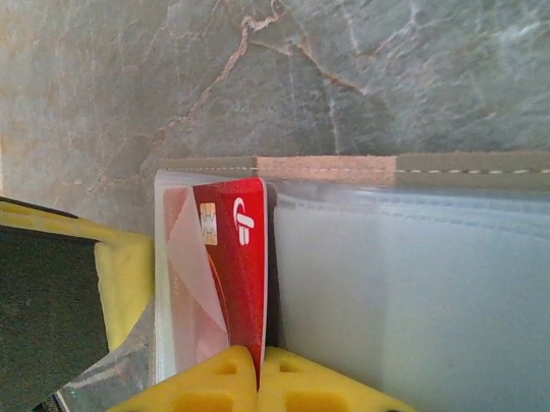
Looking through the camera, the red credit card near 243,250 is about 9.4 cm away.
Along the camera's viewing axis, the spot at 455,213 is 6.7 cm out.
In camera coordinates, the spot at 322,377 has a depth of 7.4 cm.
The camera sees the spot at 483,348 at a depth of 6.4 cm.
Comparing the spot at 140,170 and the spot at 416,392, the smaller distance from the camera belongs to the spot at 416,392.
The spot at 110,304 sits 11.5 cm from the camera.
